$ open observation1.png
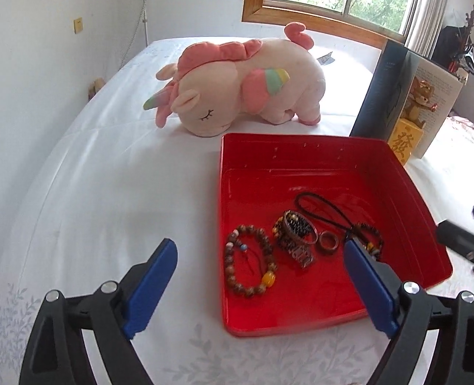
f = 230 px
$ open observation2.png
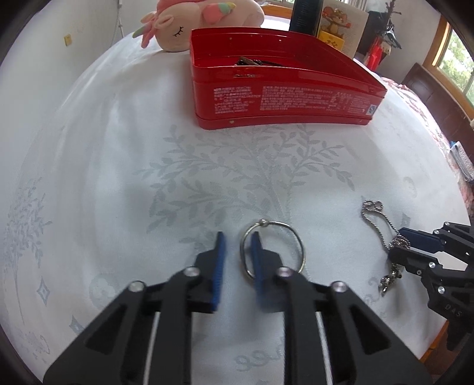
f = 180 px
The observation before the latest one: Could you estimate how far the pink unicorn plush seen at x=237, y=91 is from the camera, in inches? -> Estimated at 12.0 in.
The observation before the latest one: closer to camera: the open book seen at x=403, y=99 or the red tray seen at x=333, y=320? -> The red tray, by the look of it.
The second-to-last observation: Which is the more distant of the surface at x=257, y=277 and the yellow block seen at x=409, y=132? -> It would be the yellow block seen at x=409, y=132.
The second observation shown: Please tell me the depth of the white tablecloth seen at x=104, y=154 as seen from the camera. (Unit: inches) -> I'd say 6.1 in.
